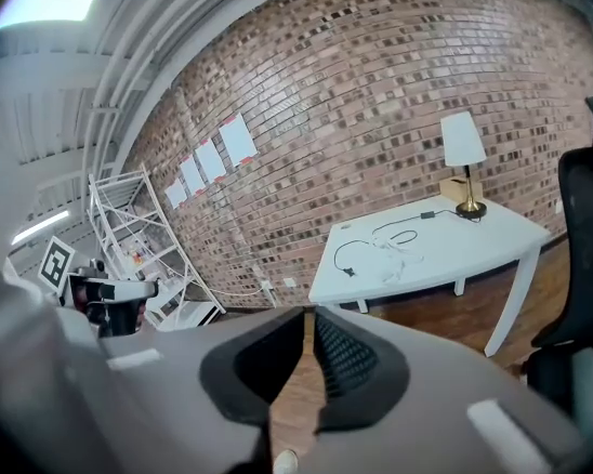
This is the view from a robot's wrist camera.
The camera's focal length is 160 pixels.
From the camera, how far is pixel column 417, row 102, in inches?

21.6in

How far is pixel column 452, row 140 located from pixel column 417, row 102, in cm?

40.3cm

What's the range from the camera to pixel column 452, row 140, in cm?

36.5cm

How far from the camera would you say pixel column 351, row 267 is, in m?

0.538m

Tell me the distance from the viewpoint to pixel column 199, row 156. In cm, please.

109.8cm

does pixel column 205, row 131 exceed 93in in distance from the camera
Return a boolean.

false

